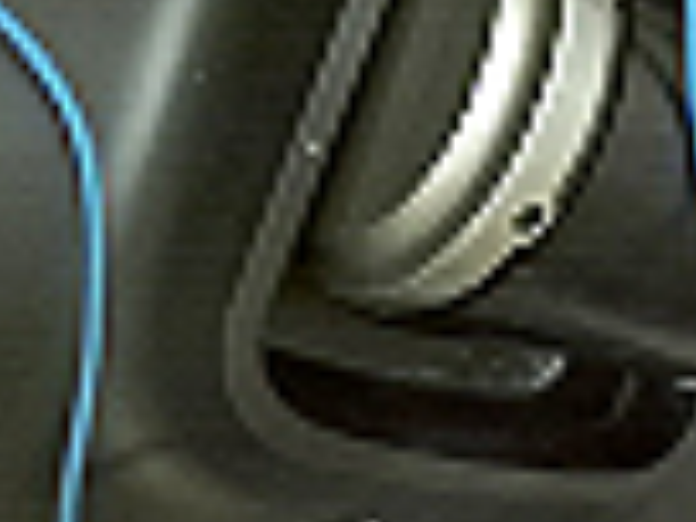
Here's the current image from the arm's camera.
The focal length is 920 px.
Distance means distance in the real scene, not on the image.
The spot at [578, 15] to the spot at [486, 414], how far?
The distance is about 7.4 in.
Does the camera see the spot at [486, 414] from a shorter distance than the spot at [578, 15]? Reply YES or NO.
NO.
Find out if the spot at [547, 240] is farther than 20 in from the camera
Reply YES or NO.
NO.
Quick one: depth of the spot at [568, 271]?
Roughly 9.0 in from the viewpoint.
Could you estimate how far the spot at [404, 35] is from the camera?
9.3 in.
